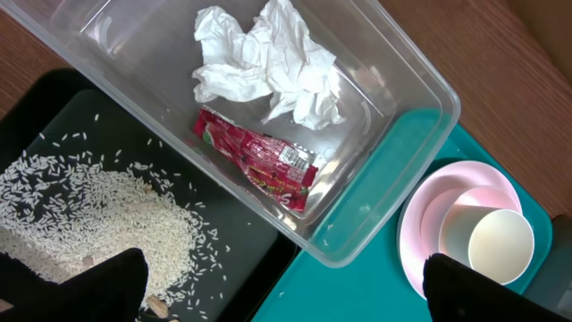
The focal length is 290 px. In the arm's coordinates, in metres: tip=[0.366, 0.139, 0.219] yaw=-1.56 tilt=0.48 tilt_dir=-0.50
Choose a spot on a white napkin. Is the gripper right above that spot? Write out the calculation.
White napkin: pixel (263, 62)
Where the gripper would land: (244, 198)
Gap right in the image: about 0.020 m
Gap up in the image: about 0.116 m
Image right, in the arm's axes = (cos(yaw), sin(yaw)) = (cos(-1.56), sin(-1.56)) = (0.011, -1.000)
Image up, in the arm's axes = (-sin(yaw), cos(yaw)) = (1.000, 0.011)
Move = gap right * image right + gap up * image up = 0.020 * (0.011, -1.000) + 0.116 * (1.000, 0.011) = (0.116, -0.019) m
Target = tip + move = (0.366, 0.139) + (0.116, -0.019) = (0.482, 0.120) m
Distance to move = sqrt(0.116^2 + (-0.019)^2) = 0.118 m
Lined up (within 0.02 m)? 0.118 >= 0.02, so no
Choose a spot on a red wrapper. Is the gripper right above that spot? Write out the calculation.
Red wrapper: pixel (274, 164)
Where the gripper would land: (244, 198)
Gap right in the image: about 0.039 m
Gap up in the image: about 0.023 m
Image right, in the arm's axes = (cos(yaw), sin(yaw)) = (cos(-1.56), sin(-1.56)) = (0.011, -1.000)
Image up, in the arm's axes = (-sin(yaw), cos(yaw)) = (1.000, 0.011)
Move = gap right * image right + gap up * image up = 0.039 * (0.011, -1.000) + 0.023 * (1.000, 0.011) = (0.023, -0.039) m
Target = tip + move = (0.366, 0.139) + (0.023, -0.039) = (0.389, 0.100) m
Distance to move = sqrt(0.023^2 + (-0.039)^2) = 0.045 m
Lined up (within 0.02 m)? 0.045 >= 0.02, so no
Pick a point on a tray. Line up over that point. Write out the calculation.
Tray: pixel (362, 292)
Where the gripper would land: (244, 198)
Gap right in the image: about 0.155 m
Gap up in the image: about -0.136 m
Image right, in the arm's axes = (cos(yaw), sin(yaw)) = (cos(-1.56), sin(-1.56)) = (0.011, -1.000)
Image up, in the arm's axes = (-sin(yaw), cos(yaw)) = (1.000, 0.011)
Move = gap right * image right + gap up * image up = 0.155 * (0.011, -1.000) + (-0.136) * (1.000, 0.011) = (-0.134, -0.156) m
Target = tip + move = (0.366, 0.139) + (-0.134, -0.156) = (0.232, -0.017) m
Distance to move = sqrt((-0.134)^2 + (-0.156)^2) = 0.206 m
Lined up to begin with (within 0.02 m)? 0.206 >= 0.02, so no
